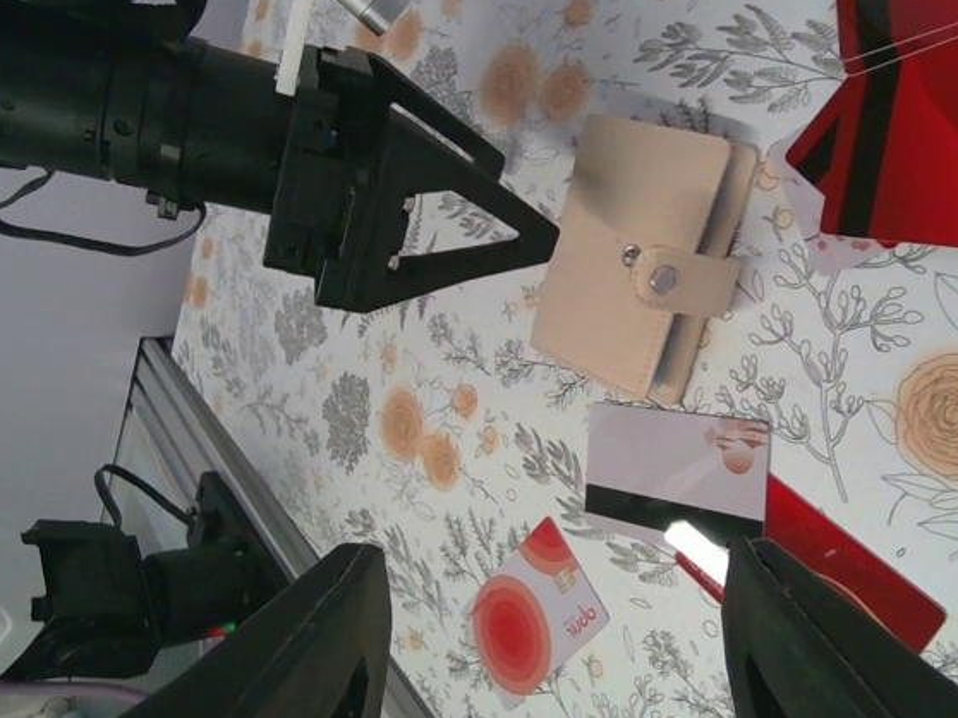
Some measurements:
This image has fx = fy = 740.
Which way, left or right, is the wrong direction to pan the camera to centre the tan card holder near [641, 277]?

left

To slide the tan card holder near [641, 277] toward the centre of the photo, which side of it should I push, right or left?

right

